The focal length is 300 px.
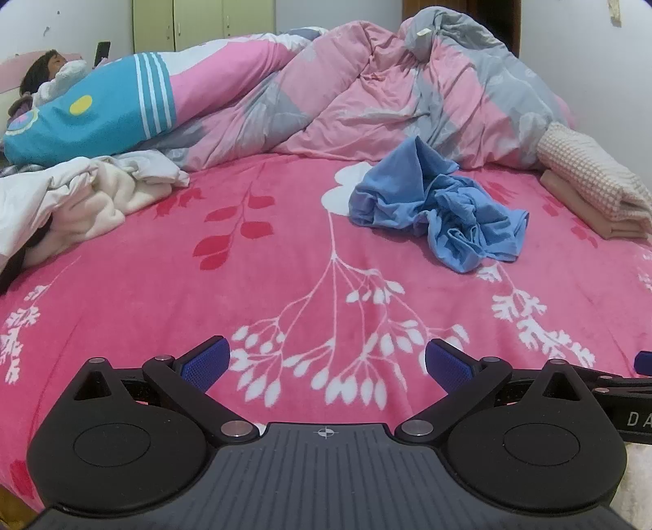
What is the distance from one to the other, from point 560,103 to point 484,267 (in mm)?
742

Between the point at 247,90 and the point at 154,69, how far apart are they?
0.795ft

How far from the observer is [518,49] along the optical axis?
4.493 feet

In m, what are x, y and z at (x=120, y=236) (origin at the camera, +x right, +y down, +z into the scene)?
(-0.326, -0.051, 0.395)

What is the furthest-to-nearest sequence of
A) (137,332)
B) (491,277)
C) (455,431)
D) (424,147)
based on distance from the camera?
(424,147) → (491,277) → (137,332) → (455,431)

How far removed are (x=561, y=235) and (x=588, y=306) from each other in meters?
0.192

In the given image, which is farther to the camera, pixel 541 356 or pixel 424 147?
pixel 424 147

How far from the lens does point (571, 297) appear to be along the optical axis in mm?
284

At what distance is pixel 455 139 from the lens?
56.7 centimetres

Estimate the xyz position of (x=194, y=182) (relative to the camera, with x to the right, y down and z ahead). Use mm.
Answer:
(-263, -171, 542)

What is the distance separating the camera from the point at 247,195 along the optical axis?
1.615ft

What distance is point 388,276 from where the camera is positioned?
31.9 cm

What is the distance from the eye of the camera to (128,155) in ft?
1.631

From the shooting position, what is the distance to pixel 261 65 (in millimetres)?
616

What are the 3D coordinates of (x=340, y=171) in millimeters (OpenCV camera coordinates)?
(24, -188, 566)

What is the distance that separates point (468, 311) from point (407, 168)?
7.55 inches

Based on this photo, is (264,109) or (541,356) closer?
(541,356)

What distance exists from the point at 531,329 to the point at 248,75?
74.9 centimetres

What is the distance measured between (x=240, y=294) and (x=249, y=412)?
0.131 meters

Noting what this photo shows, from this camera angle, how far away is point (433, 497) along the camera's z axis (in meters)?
0.040

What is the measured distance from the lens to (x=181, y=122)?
55.8 centimetres

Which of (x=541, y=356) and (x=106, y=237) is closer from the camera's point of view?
(x=541, y=356)

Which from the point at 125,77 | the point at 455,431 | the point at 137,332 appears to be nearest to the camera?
the point at 455,431
